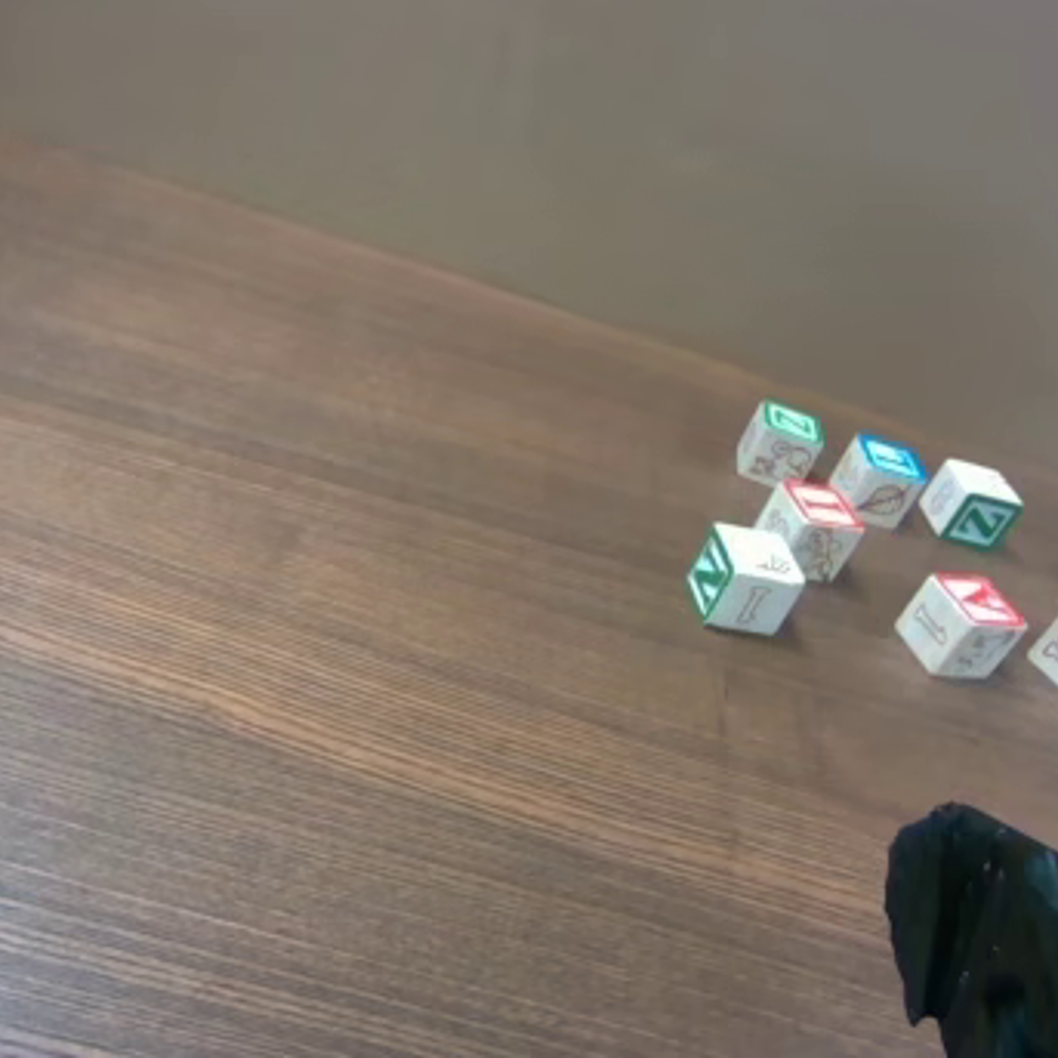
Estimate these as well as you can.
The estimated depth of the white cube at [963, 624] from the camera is 38.9 cm.
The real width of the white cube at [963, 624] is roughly 4.2 cm.
